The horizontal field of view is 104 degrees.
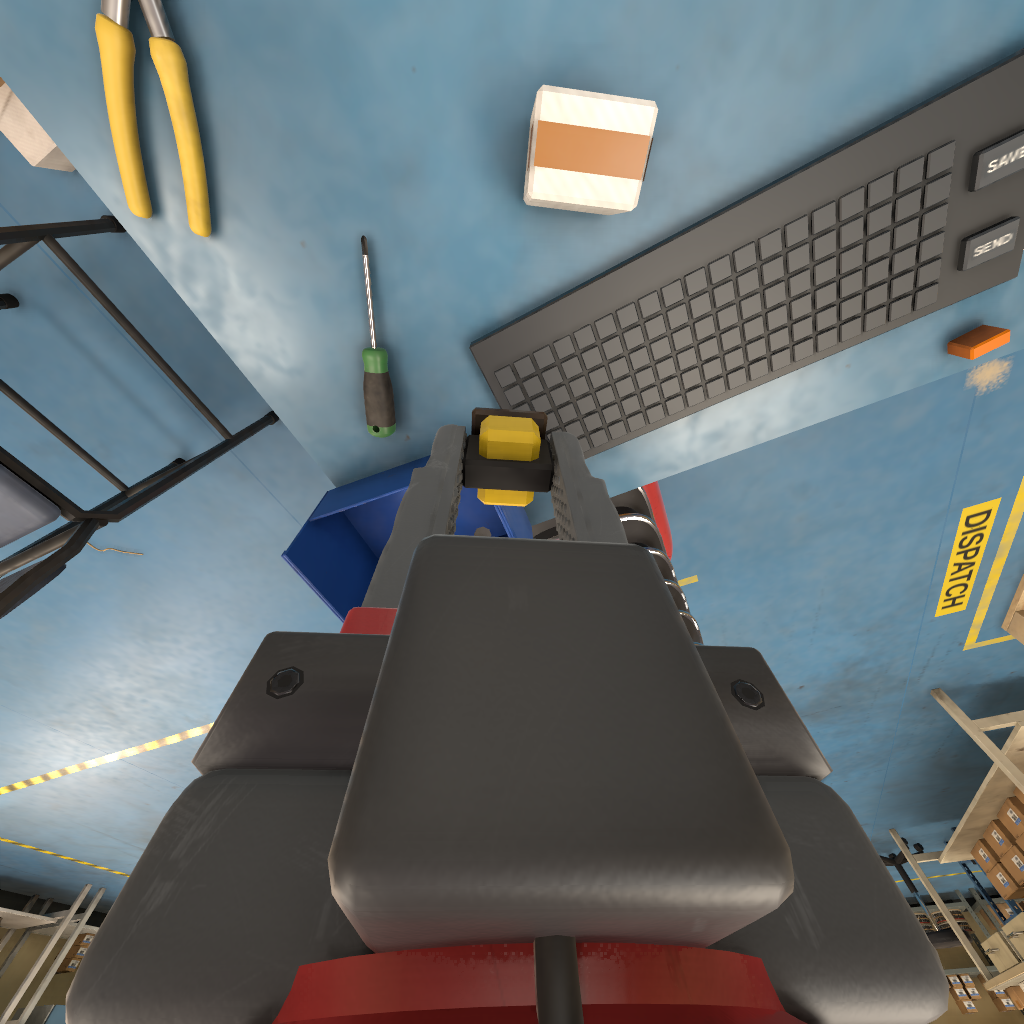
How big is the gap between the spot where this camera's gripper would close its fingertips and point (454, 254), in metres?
0.243

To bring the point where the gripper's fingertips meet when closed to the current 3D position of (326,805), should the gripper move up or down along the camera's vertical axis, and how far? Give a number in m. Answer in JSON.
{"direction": "down", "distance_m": 0.060}

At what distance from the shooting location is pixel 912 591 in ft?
5.120

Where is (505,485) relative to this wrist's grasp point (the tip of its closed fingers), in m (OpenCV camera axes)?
(0.000, 0.017, -0.020)

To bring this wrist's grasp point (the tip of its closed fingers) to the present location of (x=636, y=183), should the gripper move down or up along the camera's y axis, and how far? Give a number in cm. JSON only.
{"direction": "up", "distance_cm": 17.4}

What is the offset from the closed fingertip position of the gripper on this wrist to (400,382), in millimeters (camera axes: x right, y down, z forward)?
(-104, -96, 213)

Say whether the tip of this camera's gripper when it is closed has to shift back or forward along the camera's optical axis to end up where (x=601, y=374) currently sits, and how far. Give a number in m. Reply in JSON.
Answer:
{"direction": "forward", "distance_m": 0.193}

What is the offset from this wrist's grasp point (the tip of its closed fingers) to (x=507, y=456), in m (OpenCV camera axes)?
(0.000, 0.007, -0.023)

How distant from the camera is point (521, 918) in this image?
2.6 cm

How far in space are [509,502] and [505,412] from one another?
0.035 m

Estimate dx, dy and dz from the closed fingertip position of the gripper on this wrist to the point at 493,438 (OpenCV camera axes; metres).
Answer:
(-0.005, 0.001, -0.027)

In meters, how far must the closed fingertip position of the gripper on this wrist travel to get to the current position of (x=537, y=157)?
0.197

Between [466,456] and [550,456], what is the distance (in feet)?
0.103

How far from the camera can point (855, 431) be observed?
1.167 meters

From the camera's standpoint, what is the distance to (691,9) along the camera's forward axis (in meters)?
0.250

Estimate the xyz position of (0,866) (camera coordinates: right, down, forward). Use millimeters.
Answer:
(-4105, 2845, 3188)

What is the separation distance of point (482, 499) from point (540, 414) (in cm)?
4.1

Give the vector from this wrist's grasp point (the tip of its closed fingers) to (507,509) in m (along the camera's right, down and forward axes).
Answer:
(-0.002, 0.025, 0.199)

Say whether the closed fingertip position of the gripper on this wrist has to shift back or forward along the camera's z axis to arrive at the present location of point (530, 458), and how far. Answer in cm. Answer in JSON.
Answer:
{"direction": "back", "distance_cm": 2.3}

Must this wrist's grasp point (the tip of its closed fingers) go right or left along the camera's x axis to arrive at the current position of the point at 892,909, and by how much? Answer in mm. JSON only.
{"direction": "right", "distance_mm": 41}
